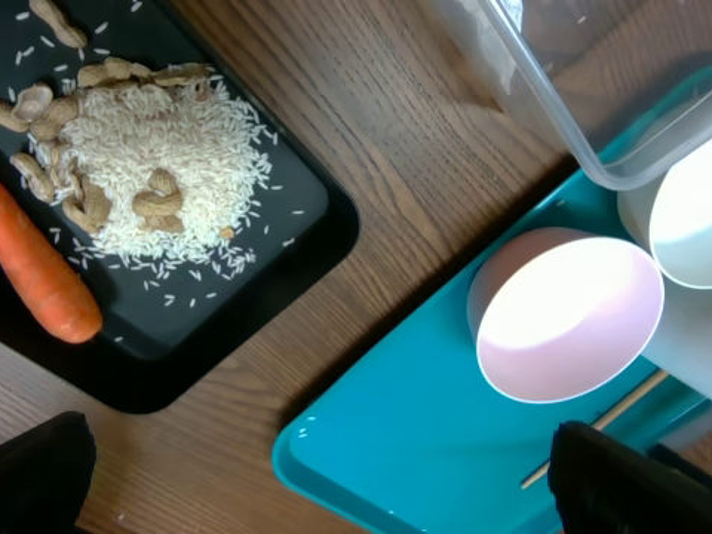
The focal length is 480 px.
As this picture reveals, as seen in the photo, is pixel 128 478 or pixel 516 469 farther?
pixel 516 469

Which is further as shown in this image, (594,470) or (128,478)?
(128,478)

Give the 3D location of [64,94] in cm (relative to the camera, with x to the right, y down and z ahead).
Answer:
(-14.2, -8.4, 22.5)

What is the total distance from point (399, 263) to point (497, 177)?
80 millimetres

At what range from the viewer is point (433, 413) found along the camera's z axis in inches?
15.16

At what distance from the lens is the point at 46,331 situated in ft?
0.889

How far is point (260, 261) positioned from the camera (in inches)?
11.51

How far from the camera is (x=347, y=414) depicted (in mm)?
367

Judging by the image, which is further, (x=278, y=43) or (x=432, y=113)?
(x=432, y=113)

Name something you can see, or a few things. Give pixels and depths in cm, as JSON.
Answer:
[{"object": "carrot", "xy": [8, 224], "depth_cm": 23.4}, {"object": "black tray", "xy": [291, 254], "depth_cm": 29.3}]

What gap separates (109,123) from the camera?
22.8 cm

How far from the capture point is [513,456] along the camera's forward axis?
42.9 centimetres

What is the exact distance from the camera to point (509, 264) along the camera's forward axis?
0.956 ft

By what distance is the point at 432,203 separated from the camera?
0.300 m

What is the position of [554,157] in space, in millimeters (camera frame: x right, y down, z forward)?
(121, -67, 302)

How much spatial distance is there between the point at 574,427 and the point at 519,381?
25.6 centimetres

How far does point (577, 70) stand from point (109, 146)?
0.257 metres

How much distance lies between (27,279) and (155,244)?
6.7cm
